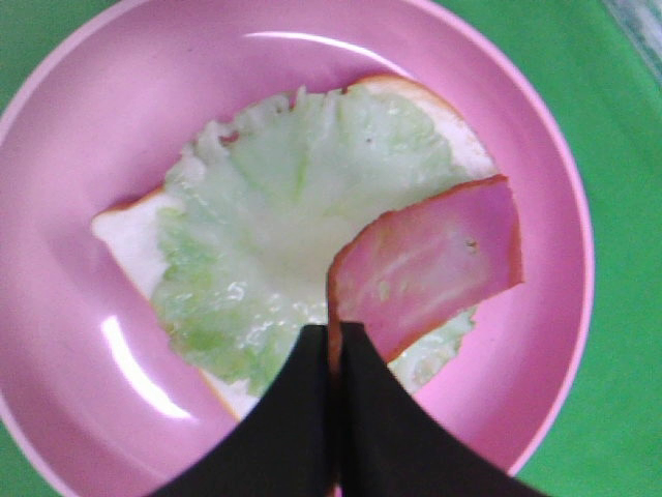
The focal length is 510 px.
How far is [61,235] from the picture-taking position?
7.05 inches

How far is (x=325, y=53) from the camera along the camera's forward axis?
19.0cm

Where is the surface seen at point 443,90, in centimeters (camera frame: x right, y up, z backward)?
(4.2, 5.0, -19.0)

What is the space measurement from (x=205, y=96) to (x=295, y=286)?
76mm

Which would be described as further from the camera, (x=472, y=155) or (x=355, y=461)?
(x=472, y=155)

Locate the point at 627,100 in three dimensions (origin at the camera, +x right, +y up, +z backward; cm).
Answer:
(12.8, 5.3, -22.1)

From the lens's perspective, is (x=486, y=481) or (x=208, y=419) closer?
(x=486, y=481)

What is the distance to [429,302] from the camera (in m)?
0.17

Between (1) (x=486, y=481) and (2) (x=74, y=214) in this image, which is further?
(2) (x=74, y=214)

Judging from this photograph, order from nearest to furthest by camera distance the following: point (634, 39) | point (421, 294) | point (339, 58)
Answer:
point (421, 294)
point (339, 58)
point (634, 39)

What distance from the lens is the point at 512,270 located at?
0.19 meters

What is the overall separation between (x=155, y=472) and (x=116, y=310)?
0.06 meters

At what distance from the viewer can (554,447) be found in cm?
22.7

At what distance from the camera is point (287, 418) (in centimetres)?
7.8

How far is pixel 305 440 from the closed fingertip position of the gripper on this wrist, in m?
0.05

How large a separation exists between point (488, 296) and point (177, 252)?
0.11m

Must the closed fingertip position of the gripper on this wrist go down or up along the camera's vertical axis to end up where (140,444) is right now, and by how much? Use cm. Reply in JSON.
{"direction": "down", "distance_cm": 4.6}

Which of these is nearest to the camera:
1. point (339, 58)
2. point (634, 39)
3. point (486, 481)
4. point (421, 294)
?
point (486, 481)

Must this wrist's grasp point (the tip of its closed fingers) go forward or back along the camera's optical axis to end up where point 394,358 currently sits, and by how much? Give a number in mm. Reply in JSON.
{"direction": "forward", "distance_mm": 52}

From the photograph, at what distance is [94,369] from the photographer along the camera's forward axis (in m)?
0.18

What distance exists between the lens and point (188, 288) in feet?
0.56

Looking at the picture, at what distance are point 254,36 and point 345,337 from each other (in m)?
0.12

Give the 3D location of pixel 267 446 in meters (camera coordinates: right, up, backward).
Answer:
(-0.008, -0.030, -0.071)

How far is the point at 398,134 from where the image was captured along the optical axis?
0.575 feet

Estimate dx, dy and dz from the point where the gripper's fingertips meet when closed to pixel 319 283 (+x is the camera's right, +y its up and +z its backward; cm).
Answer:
(-0.3, 1.2, -5.5)

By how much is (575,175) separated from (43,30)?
0.640 feet

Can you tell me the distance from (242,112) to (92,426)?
0.12m
